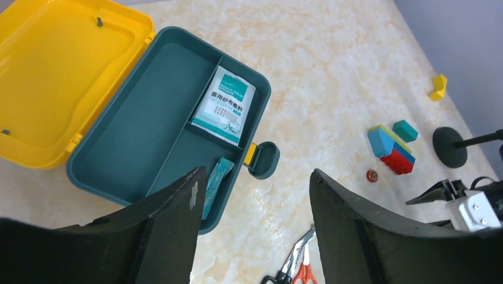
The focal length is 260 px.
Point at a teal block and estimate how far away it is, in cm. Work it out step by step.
Position in the image: (404, 130)
Edge pixels: (395, 122), (414, 140)
Span in the image = sqrt((414 - 395)^2 + (140 - 122)^2) = 26 px
Real span: about 5.8 cm
Distance from the camera = focal length * real span / span in the image = 260 * 5.8 / 26 = 58.0 cm
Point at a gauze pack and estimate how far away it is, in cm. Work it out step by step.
Position in the image: (220, 115)
Edge pixels: (204, 94), (246, 115)
Span in the image = sqrt((246 - 204)^2 + (115 - 94)^2) = 47 px
Real span: about 5.8 cm
Distance from the camera = focal length * real span / span in the image = 260 * 5.8 / 47 = 32.1 cm
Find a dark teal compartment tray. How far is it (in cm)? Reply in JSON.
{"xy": [142, 146], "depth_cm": 28.6}
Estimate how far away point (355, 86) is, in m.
0.594
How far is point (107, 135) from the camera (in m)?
0.275
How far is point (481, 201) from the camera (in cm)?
34.8
